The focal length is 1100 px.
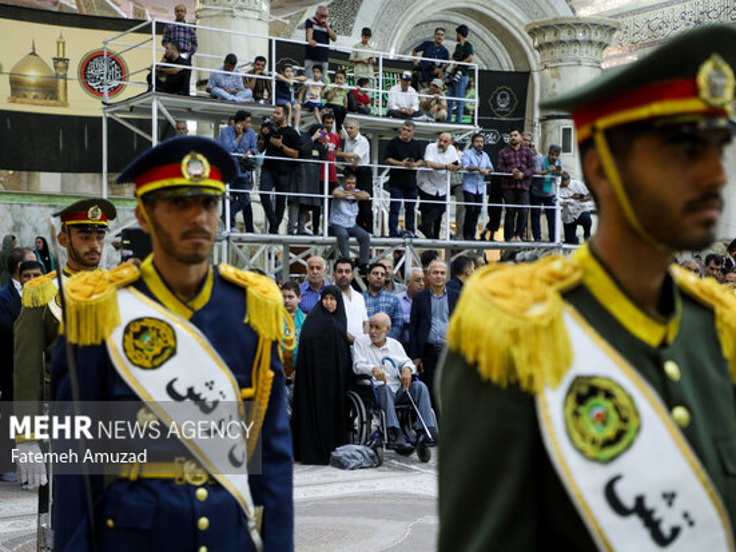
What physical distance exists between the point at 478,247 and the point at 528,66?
459 inches

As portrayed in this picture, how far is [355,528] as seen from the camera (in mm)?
8095

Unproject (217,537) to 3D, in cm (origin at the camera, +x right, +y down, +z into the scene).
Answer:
(-48, 84, 352)

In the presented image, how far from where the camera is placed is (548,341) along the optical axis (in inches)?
86.1

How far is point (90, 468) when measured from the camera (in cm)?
355

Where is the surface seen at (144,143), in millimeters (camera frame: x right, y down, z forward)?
(-4074, -2415, 20168)

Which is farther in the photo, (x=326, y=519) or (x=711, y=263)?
(x=711, y=263)

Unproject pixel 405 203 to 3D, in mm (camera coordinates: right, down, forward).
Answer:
(593, -1144, 17464)

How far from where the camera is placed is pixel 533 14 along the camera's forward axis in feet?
93.3

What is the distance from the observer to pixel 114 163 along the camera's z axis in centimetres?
1963

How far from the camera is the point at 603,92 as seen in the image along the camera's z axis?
87.8 inches

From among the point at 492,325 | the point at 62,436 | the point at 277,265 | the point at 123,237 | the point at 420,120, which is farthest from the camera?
the point at 277,265

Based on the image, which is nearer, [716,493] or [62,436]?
[716,493]

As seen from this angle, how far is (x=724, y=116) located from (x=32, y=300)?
15.4 ft

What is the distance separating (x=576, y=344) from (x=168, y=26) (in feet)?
49.9

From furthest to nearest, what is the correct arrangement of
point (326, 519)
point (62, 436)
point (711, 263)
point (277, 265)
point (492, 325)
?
1. point (277, 265)
2. point (711, 263)
3. point (326, 519)
4. point (62, 436)
5. point (492, 325)

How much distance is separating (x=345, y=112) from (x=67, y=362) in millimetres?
14110

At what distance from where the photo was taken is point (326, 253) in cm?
1749

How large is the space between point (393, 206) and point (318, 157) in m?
1.74

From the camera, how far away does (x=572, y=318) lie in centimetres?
227

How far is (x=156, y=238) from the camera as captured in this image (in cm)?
376

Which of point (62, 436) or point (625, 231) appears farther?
point (62, 436)

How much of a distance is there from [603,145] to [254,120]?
15.9 metres
